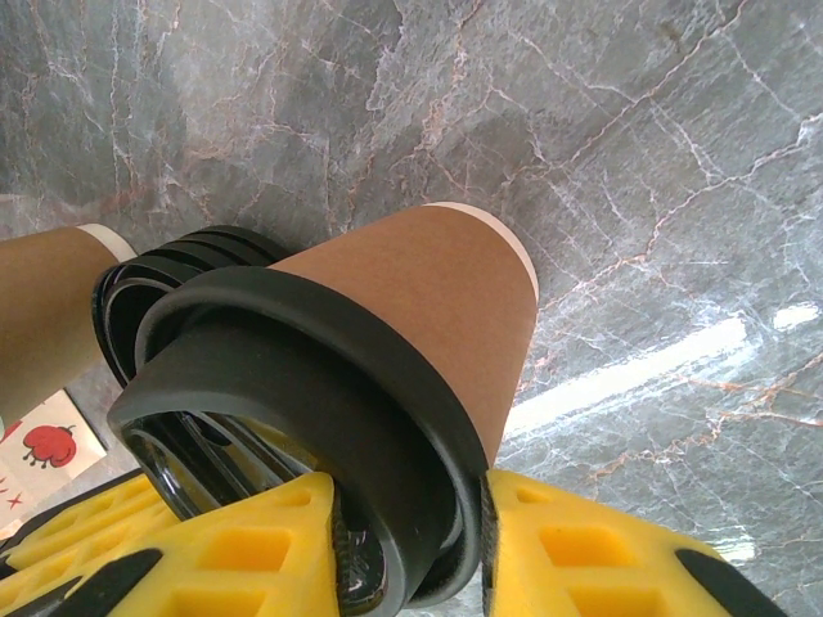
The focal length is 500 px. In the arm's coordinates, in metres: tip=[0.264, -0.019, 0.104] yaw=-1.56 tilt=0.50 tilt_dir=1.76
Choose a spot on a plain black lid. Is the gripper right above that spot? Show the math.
Plain black lid: pixel (296, 373)
Where the gripper would land: (418, 493)
Offset right in the image ≈ -0.022 m
Offset up in the image ≈ 0.023 m
Image right, in the arm's axes = (cos(yaw), sin(yaw)) = (cos(-1.56), sin(-1.56)) = (0.011, -1.000)
Image up, in the arm's axes = (-sin(yaw), cos(yaw)) = (1.000, 0.011)
Move = offset right × image right + offset up × image up = -0.022 × (0.011, -1.000) + 0.023 × (1.000, 0.011) = (0.023, 0.022) m
New position = tip + move = (0.264, -0.019) + (0.023, 0.022) = (0.287, 0.003) m
Length of the move = √(0.023² + 0.022²) = 0.032 m
Lined up (within 0.02 m)? 0.032 ≥ 0.02, so no
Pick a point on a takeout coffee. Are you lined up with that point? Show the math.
Takeout coffee: pixel (418, 302)
Where the gripper would land: (418, 493)
Offset right in the image ≈ -0.014 m
Offset up in the image ≈ 0.023 m
Image right, in the arm's axes = (cos(yaw), sin(yaw)) = (cos(-1.56), sin(-1.56)) = (0.011, -1.000)
Image up, in the arm's axes = (-sin(yaw), cos(yaw)) = (1.000, 0.011)
Move = offset right × image right + offset up × image up = -0.014 × (0.011, -1.000) + 0.023 × (1.000, 0.011) = (0.023, 0.014) m
New position = tip + move = (0.264, -0.019) + (0.023, 0.014) = (0.287, -0.005) m
Length of the move = √(0.023² + 0.014²) = 0.027 m
Lined up (within 0.02 m)? 0.027 ≥ 0.02, so no
